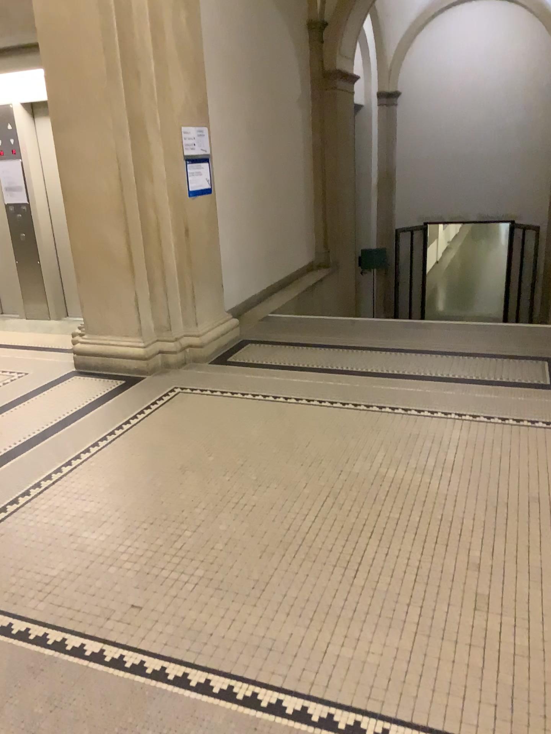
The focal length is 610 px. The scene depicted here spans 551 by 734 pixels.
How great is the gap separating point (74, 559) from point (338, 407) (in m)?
1.95

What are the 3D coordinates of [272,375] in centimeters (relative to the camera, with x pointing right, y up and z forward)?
(-1, -12, 454)

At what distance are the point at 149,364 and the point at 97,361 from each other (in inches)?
16.8

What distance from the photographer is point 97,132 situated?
4352 mm

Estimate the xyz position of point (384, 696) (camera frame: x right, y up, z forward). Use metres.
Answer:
(0.33, -1.02, 1.84)

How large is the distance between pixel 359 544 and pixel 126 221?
309 centimetres

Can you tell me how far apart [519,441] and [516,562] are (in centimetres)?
111

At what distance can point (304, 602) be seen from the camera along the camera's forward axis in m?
2.25

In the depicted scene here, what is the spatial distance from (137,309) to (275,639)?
3.28 metres

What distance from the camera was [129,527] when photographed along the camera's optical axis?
2773 millimetres

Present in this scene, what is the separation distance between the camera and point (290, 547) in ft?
8.41

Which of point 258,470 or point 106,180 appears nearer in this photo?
point 258,470

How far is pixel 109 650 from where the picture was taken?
2.07m

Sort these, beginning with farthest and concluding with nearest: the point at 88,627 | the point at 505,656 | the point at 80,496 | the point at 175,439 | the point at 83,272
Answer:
1. the point at 83,272
2. the point at 175,439
3. the point at 80,496
4. the point at 88,627
5. the point at 505,656

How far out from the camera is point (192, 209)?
4820 millimetres

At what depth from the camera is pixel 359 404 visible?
13.1ft

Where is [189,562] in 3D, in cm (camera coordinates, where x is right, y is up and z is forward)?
(-35, -84, 251)

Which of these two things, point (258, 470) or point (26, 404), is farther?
point (26, 404)

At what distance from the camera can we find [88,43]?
417cm

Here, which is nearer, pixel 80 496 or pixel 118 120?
pixel 80 496

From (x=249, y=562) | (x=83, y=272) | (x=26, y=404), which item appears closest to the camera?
(x=249, y=562)

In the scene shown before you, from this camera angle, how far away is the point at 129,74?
4332 millimetres

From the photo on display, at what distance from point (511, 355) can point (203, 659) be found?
351cm
